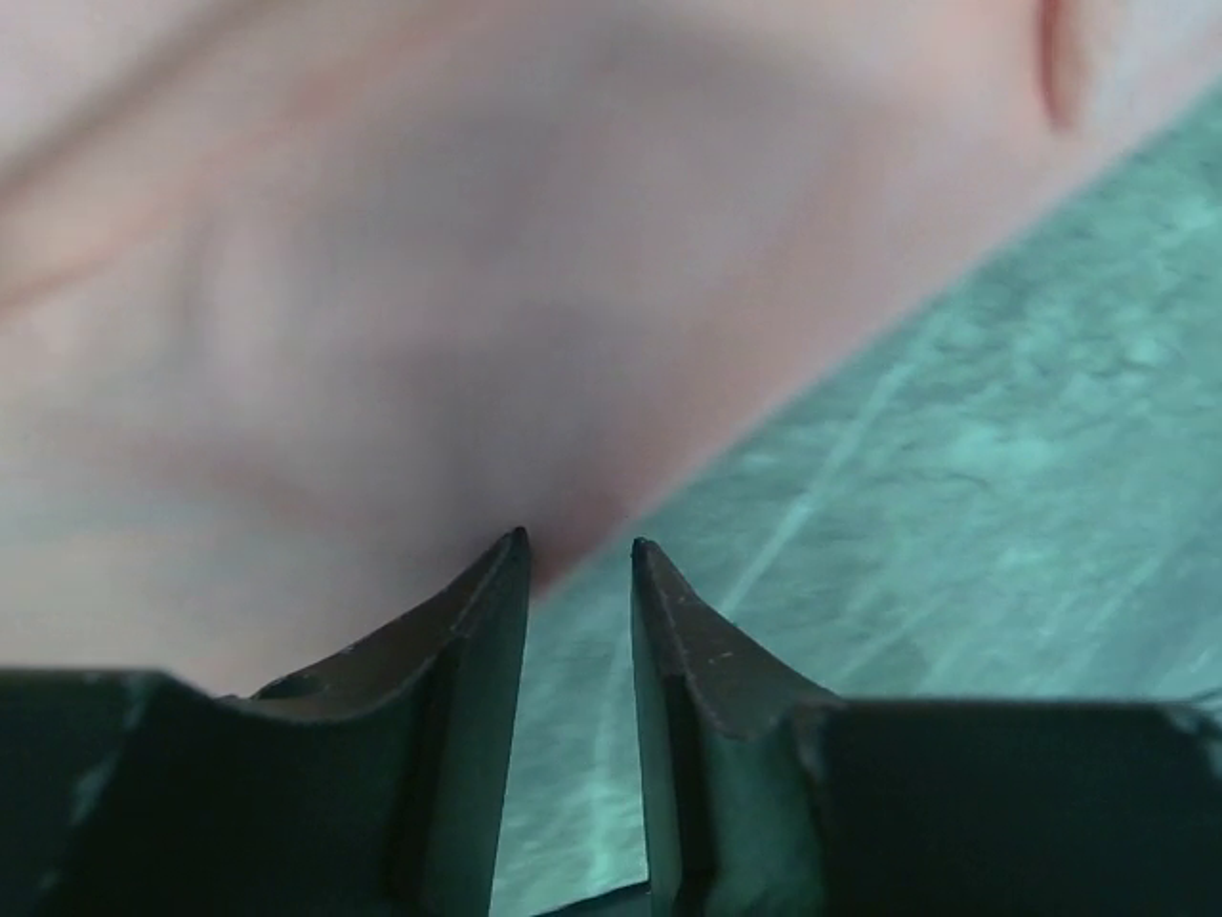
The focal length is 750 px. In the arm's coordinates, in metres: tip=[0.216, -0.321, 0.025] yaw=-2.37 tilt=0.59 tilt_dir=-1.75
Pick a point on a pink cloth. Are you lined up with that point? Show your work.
Pink cloth: pixel (379, 285)
Spot straight below the gripper: (553, 520)
Gap right in the picture ≈ -0.028 m
Gap up in the picture ≈ 0.055 m
Picture right, in the arm's axes = (cos(yaw), sin(yaw)) = (cos(-2.37), sin(-2.37)) = (-0.717, -0.697)
Picture up, in the arm's axes = (-sin(yaw), cos(yaw)) = (0.697, -0.717)
Move = gap right × picture right + gap up × picture up = -0.028 × (-0.717, -0.697) + 0.055 × (0.697, -0.717) = (0.058, -0.020) m
New position = tip + move = (0.216, -0.321) + (0.058, -0.020) = (0.274, -0.341) m
Length of the move = √(0.058² + (-0.020)²) = 0.061 m
Lined up (within 0.02 m)? 0.061 ≥ 0.02, so no
